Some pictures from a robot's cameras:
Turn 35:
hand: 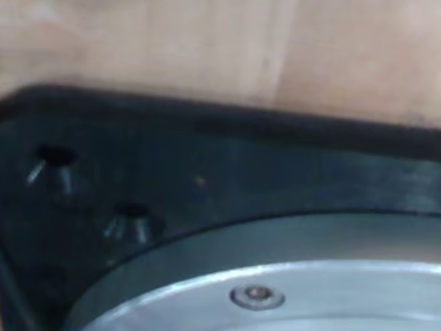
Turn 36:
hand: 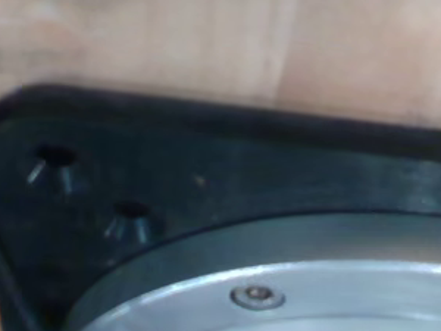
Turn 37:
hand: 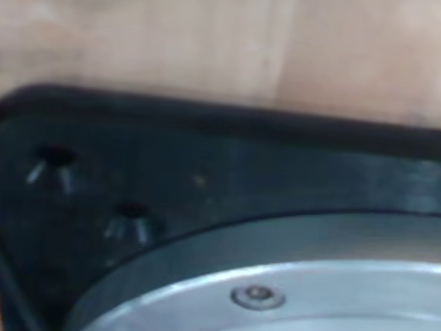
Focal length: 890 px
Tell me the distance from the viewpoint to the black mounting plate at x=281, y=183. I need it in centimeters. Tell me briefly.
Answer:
Depth: 13 cm.
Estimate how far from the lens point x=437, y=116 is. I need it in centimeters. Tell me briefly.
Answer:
It's about 13 cm away.
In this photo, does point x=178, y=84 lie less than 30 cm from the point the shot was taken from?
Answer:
yes
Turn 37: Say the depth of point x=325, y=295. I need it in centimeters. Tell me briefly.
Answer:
It's 14 cm away.
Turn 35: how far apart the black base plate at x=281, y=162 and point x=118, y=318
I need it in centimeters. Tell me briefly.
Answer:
Approximately 4 cm.
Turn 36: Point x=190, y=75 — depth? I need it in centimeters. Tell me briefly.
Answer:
It's roughly 12 cm from the lens.
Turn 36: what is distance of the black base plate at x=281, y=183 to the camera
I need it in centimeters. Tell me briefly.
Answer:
13 cm or so.
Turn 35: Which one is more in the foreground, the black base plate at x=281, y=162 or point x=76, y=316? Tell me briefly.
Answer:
Pretty sure it's the black base plate at x=281, y=162.
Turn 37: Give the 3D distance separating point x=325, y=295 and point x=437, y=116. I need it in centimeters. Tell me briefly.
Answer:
approx 3 cm
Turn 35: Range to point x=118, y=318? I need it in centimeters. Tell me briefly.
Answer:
I'd estimate 15 cm.
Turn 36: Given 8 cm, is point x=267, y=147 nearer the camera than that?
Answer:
no
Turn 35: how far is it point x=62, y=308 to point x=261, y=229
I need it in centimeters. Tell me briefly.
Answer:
5 cm
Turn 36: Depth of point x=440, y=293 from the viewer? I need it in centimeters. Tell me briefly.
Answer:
About 13 cm from the camera.
